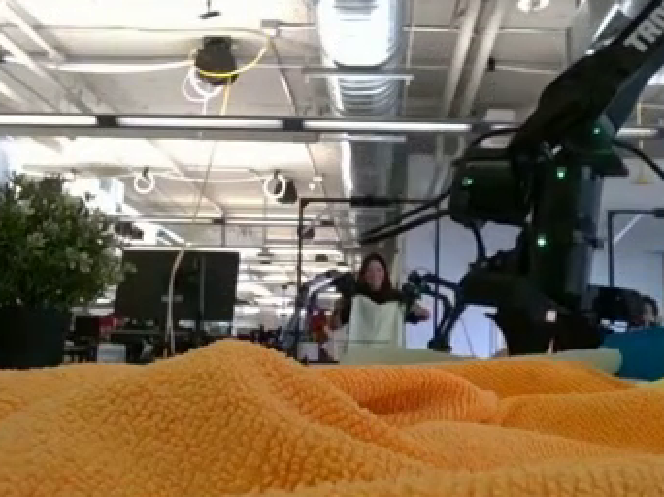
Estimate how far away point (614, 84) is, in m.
0.520
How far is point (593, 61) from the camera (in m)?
0.533
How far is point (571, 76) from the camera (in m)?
0.537
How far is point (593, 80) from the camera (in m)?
0.528
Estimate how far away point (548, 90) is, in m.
0.547
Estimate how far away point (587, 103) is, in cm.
52.8
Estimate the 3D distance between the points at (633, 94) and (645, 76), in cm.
1.6
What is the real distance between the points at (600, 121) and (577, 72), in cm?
4.6
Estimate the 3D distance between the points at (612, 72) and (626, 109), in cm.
4.2
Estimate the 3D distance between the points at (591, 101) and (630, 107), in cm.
5.4
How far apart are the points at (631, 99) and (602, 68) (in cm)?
4.3
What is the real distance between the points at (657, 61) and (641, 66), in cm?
2.0
